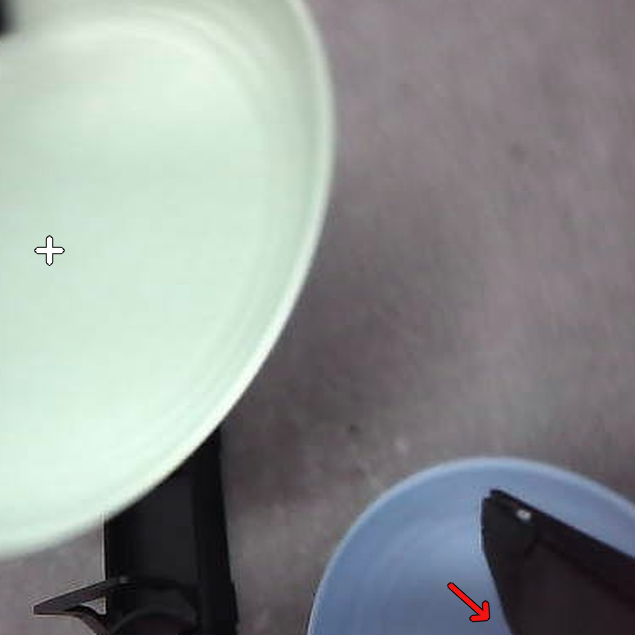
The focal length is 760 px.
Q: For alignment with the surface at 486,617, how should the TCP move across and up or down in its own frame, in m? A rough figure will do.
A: right 0.11 / down 0.15
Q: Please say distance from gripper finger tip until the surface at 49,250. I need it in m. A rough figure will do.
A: 0.18
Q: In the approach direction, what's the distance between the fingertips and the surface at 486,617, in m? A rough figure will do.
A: 0.16
